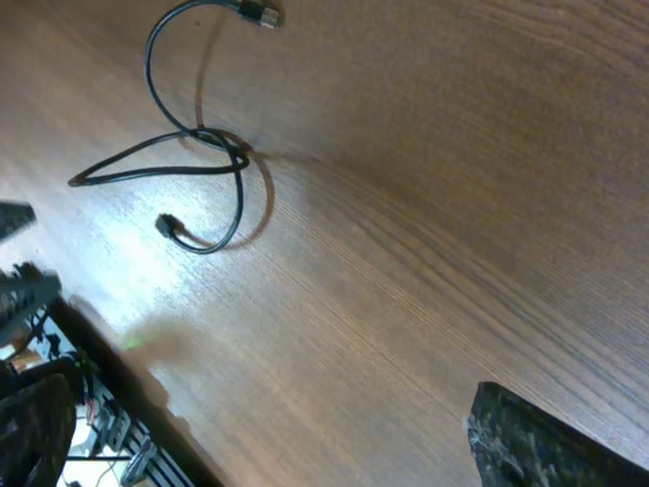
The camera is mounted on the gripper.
Looking down the gripper's axis, the fingertips are behind the plug at 269,19 by 33.1 cm.
I need to move sideways to line up with the plug at 269,19, and the move is 0.7 cm left.
